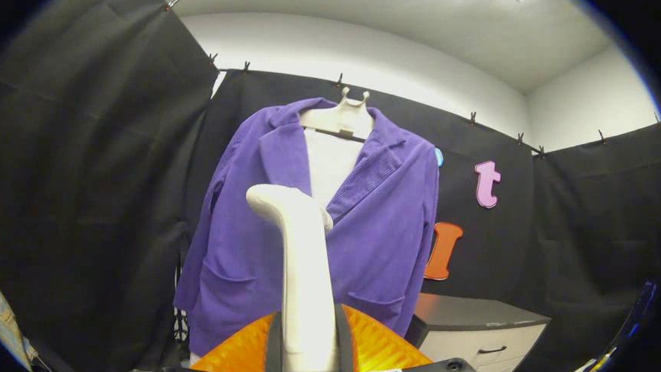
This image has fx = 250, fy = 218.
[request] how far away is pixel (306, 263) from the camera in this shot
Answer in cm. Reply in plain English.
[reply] The z-distance from the camera to pixel (306, 263) is 13.3 centimeters.
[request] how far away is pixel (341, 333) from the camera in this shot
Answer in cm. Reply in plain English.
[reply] The z-distance from the camera to pixel (341, 333) is 9.5 centimeters.
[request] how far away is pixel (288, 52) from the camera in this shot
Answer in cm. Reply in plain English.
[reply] The z-distance from the camera to pixel (288, 52) is 191.2 centimeters.
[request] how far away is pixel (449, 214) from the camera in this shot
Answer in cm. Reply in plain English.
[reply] The z-distance from the camera to pixel (449, 214) is 113.6 centimeters.
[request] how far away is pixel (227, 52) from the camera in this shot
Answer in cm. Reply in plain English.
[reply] The z-distance from the camera to pixel (227, 52) is 187.8 centimeters.
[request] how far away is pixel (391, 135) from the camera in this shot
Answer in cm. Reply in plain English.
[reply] The z-distance from the camera to pixel (391, 135) is 49.8 centimeters.
